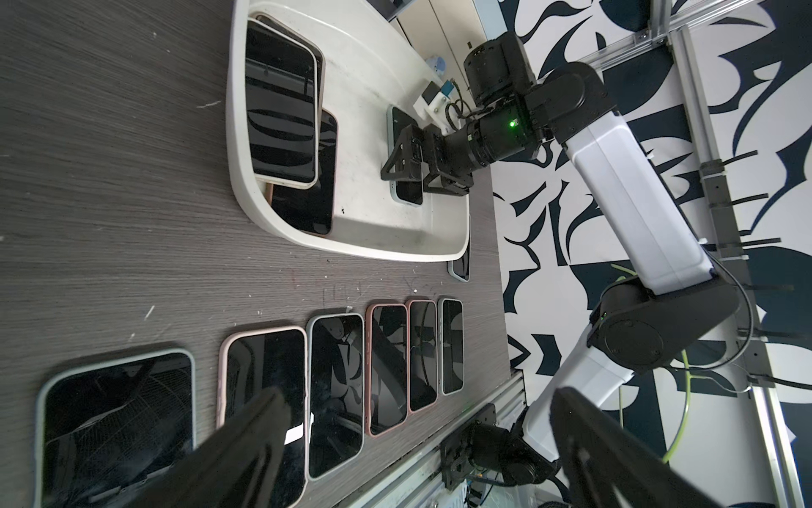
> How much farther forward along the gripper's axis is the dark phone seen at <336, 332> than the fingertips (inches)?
7 inches
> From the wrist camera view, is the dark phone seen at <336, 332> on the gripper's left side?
Yes
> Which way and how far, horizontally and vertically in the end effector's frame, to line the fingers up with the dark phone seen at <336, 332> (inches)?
Left: 3 inches / down: 6 inches
